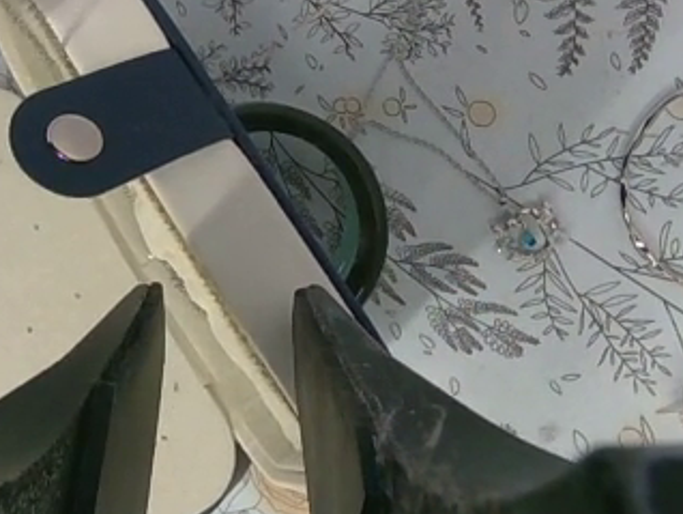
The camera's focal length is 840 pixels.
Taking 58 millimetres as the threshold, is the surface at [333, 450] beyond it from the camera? yes
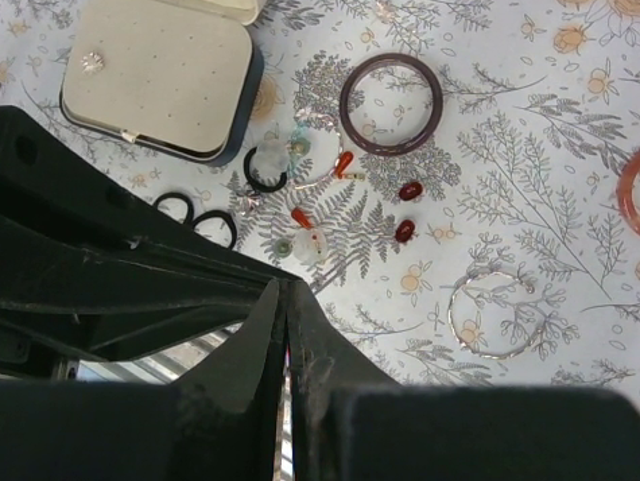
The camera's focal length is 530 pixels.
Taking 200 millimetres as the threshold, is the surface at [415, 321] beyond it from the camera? yes
